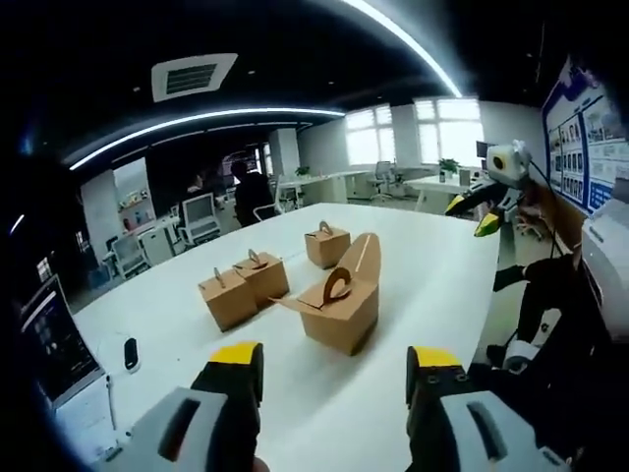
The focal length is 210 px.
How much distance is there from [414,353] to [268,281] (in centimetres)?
39.3

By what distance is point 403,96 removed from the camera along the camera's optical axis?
139.29 inches

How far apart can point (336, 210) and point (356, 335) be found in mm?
945

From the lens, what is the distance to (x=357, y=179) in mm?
4970

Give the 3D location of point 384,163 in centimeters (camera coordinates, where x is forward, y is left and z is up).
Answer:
(441.7, -127.9, 206.4)

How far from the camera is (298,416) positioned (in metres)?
0.208

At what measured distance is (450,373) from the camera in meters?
0.070

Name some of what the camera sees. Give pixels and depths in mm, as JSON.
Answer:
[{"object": "opened paper box", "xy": [340, 310], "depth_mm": 283}, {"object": "white table", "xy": [432, 296], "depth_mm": 396}]

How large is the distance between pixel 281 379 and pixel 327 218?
856 millimetres

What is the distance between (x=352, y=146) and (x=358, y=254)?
5519 millimetres

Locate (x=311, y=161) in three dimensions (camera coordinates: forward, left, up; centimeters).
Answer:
(610.3, 59.3, 285.5)

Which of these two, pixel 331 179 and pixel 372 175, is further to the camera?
pixel 372 175

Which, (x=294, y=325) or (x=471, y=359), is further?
(x=294, y=325)

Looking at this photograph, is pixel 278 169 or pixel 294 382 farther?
pixel 278 169

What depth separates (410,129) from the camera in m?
3.864

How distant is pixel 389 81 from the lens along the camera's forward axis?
282.8 cm

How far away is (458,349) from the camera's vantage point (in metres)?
0.261

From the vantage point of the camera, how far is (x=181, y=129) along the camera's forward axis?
2978 millimetres
